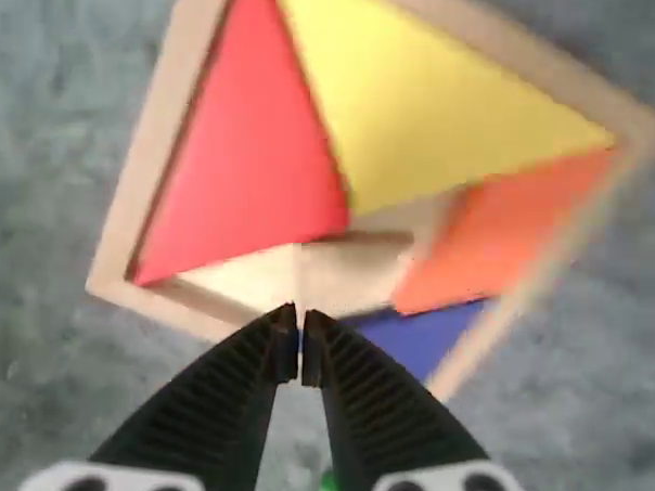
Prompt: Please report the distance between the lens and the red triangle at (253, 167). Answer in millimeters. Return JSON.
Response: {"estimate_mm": 134}

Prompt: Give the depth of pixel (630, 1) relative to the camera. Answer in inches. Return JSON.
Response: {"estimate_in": 4.7}

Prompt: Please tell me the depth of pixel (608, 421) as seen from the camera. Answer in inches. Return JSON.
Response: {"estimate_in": 7.2}

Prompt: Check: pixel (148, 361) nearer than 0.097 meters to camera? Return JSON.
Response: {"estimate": false}

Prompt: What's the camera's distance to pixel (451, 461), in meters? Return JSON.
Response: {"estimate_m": 0.081}

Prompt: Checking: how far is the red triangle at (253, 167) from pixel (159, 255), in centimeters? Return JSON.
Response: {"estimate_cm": 4.1}

